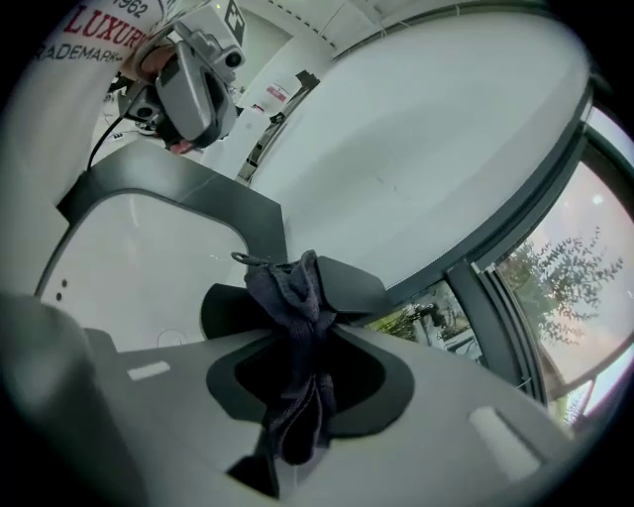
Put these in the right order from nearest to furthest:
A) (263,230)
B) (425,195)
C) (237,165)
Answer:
(425,195) < (263,230) < (237,165)

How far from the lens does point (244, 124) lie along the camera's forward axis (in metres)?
1.043

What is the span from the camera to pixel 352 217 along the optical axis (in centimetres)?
29.3

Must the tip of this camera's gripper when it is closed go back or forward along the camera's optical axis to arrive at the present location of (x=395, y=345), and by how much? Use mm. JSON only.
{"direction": "back", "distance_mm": 42}

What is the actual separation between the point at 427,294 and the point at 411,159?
424 millimetres

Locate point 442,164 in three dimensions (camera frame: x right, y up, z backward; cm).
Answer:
(20.8, 13.8, -17.9)

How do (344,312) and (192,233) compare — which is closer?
(344,312)

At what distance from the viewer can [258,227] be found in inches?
13.94

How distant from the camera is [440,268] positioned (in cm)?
32.5

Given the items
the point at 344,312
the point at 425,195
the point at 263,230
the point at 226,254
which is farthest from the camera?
the point at 263,230

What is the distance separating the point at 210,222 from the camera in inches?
10.51

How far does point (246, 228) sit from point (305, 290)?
0.284 meters

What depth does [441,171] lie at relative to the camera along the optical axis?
179mm

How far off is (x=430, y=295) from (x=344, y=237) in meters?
0.394

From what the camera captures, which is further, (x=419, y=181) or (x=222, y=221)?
(x=222, y=221)

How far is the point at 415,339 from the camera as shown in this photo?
42.1 cm

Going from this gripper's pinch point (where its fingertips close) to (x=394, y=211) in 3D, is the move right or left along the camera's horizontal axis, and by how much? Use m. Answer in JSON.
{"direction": "right", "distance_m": 0.141}

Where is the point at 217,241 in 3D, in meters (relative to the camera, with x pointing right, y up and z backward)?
(-0.184, 0.017, -0.257)

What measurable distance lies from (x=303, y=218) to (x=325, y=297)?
35.7 centimetres

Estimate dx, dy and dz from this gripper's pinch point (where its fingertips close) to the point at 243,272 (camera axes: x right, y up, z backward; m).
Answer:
(-0.124, 0.011, -0.155)

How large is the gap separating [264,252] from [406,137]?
0.404 m

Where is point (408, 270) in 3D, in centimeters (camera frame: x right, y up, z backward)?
(23.2, -5.1, -32.9)

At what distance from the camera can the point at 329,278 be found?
0.110 m

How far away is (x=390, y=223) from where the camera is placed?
22.6 cm

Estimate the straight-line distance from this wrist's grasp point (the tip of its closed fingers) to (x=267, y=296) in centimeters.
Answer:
3.4

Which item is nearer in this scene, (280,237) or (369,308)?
(369,308)

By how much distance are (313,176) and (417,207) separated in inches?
14.85
